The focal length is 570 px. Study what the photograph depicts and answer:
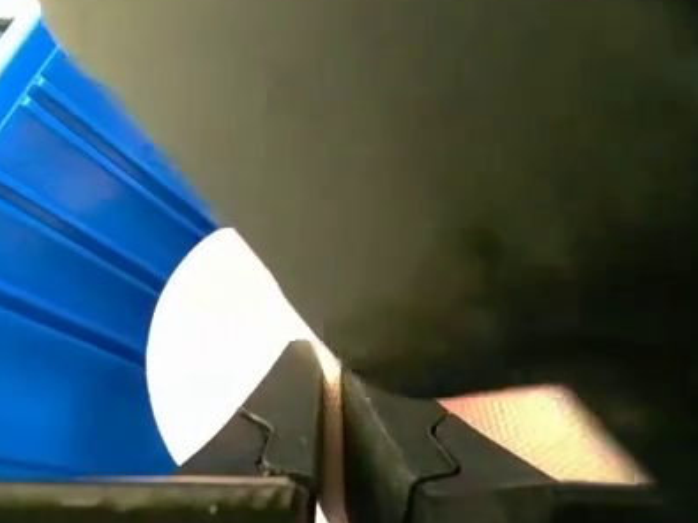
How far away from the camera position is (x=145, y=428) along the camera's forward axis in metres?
0.220

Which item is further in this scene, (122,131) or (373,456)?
(122,131)

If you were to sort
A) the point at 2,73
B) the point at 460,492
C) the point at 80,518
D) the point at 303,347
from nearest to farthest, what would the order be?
1. the point at 80,518
2. the point at 460,492
3. the point at 303,347
4. the point at 2,73

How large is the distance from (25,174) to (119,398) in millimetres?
93

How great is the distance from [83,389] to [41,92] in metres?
0.107

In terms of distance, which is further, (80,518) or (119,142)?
(119,142)

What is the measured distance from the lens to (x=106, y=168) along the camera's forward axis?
19.6 cm

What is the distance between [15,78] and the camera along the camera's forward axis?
0.168 m

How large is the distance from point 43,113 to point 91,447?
11.9cm

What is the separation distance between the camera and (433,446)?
6.7cm

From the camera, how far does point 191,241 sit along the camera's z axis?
9.28 inches

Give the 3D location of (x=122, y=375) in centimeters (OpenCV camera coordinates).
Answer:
(-9.0, 4.5, 21.7)

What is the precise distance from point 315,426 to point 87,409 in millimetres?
164

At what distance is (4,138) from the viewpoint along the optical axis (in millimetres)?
167

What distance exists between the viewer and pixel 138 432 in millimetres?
217

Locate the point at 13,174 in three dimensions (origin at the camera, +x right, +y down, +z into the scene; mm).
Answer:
(-109, -29, 173)

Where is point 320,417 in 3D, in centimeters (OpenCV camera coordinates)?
(-0.4, 2.1, 7.7)

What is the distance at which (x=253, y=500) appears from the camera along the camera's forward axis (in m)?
0.034

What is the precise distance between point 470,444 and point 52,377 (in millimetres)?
175

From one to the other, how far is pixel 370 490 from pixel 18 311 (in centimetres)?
15.9

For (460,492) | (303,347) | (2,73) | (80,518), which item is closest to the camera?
(80,518)

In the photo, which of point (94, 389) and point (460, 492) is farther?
point (94, 389)

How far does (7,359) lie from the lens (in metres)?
0.180
